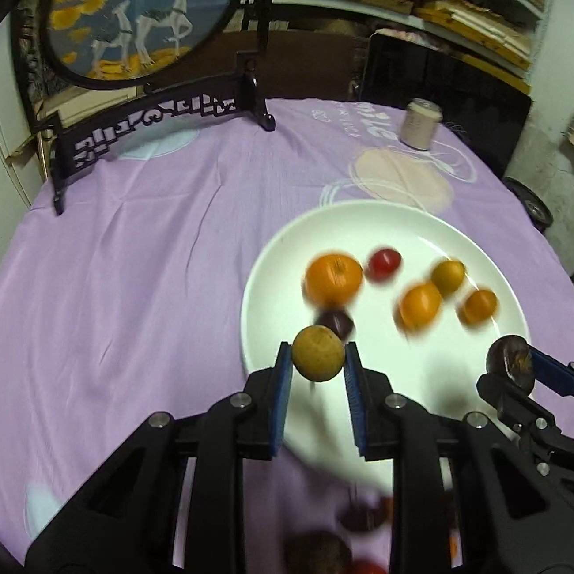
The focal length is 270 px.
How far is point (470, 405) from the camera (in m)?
0.182
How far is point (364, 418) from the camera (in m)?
0.072
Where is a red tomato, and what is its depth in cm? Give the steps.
Position in the image: (383, 262)
Endpoints: (368, 278), (396, 250)
Size in the image = √((396 - 368)² + (278 - 250)²) = 40 px
Actual size ≈ 3.4 cm
Depth = focal length × actual size / size in the image = 270 × 3.4 / 40 = 22.9 cm
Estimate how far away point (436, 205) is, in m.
0.332
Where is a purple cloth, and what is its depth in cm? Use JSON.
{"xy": [111, 317], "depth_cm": 18.5}
